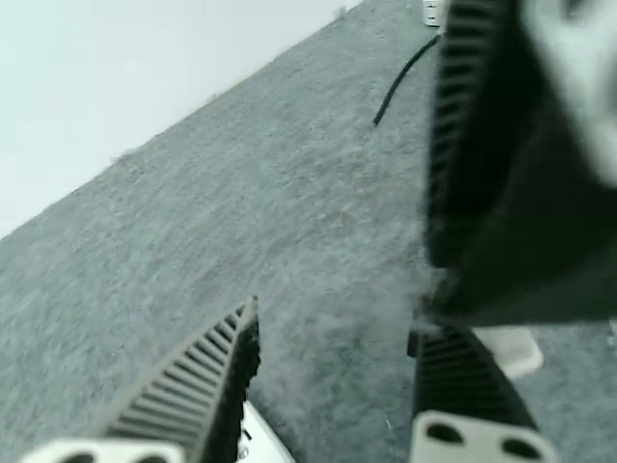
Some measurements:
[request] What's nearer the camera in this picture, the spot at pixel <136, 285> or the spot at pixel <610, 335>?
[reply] The spot at pixel <610, 335>
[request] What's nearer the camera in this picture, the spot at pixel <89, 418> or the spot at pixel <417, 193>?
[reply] The spot at pixel <89, 418>
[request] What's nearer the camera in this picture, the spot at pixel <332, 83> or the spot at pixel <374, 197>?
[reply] The spot at pixel <374, 197>
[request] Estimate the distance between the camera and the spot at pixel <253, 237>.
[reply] 0.306 meters
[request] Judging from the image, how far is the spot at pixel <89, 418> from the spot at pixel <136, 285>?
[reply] 0.089 meters
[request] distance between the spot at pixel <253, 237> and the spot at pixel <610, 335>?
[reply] 0.211 meters
